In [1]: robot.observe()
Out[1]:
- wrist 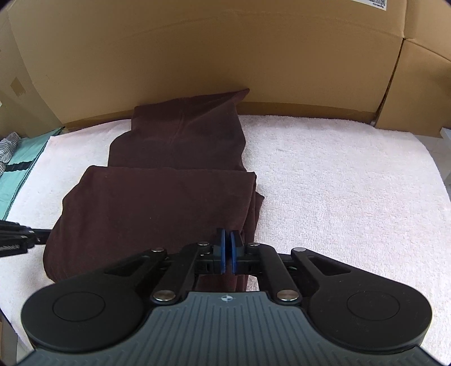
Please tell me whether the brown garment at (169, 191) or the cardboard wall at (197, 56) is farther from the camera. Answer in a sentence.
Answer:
My answer is the cardboard wall.
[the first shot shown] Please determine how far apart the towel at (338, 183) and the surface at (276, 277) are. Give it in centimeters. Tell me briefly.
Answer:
Somewhere around 17.8 cm.
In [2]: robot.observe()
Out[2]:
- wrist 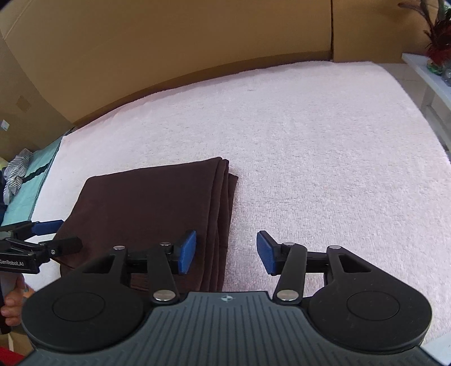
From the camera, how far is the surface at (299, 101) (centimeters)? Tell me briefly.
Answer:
About 26.5 cm.
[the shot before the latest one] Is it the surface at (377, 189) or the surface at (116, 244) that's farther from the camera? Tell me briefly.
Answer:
the surface at (377, 189)
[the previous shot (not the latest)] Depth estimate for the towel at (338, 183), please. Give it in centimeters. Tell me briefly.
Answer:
Roughly 21.1 cm from the viewpoint.
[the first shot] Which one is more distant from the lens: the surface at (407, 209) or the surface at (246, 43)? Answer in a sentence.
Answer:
The more distant is the surface at (246, 43).
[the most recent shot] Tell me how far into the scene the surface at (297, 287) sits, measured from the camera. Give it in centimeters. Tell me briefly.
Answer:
Maybe 6.1 cm.
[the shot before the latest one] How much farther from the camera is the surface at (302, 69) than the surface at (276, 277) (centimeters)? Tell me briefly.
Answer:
Something like 15.6 cm.
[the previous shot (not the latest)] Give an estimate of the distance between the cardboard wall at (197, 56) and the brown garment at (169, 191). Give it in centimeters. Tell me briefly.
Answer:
Around 18.0 cm, point to point.
